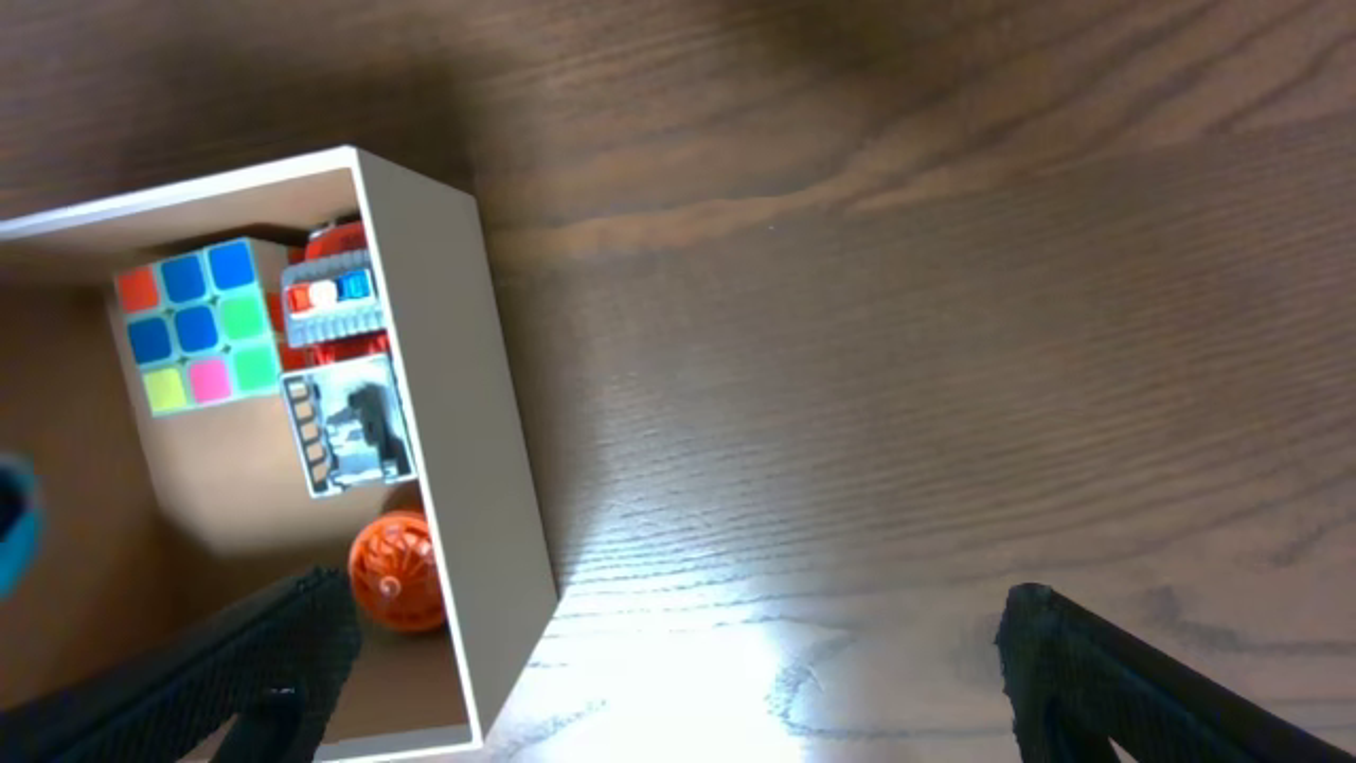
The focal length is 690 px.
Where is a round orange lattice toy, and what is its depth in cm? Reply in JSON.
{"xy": [393, 569], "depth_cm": 28.0}
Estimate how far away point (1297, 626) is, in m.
0.286
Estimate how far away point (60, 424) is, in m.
0.280
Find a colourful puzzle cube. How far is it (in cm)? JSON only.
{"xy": [204, 338], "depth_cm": 25.1}
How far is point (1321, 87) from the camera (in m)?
0.265
